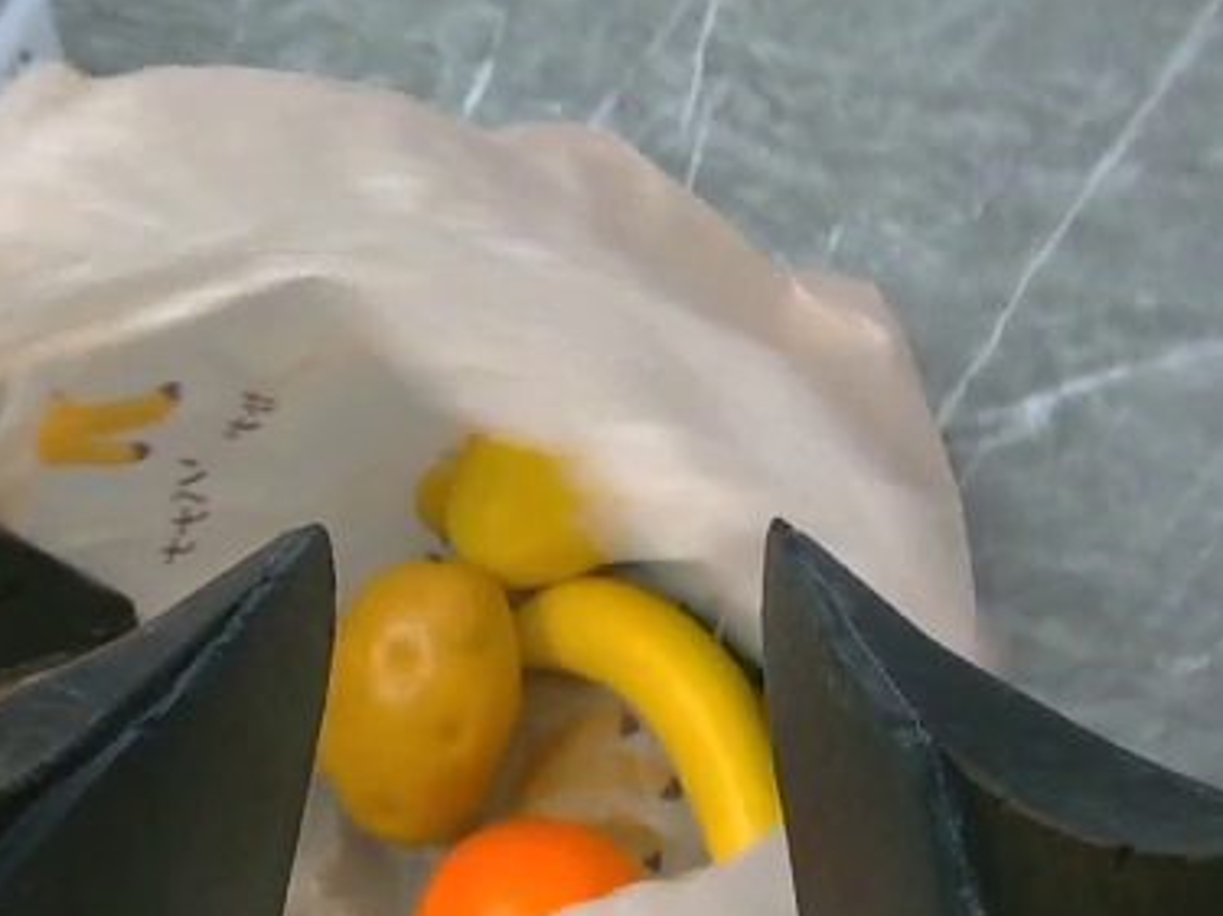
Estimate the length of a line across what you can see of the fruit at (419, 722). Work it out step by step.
Physical span ~ 8.6 cm
Edges: (401, 844), (445, 560)
Apparent span = sqrt((445 - 401)**2 + (844 - 560)**2) = 287 px
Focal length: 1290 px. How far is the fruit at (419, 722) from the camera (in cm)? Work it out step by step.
Distance from the camera = focal length * physical span / apparent span = 1290 * 8.6 / 287 = 38.7 cm
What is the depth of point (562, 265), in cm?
27.2
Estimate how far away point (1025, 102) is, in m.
0.540
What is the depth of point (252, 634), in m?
0.114
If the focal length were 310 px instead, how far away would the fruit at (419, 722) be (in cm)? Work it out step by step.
Distance from the camera = focal length * physical span / apparent span = 310 * 8.6 / 287 = 9.3 cm
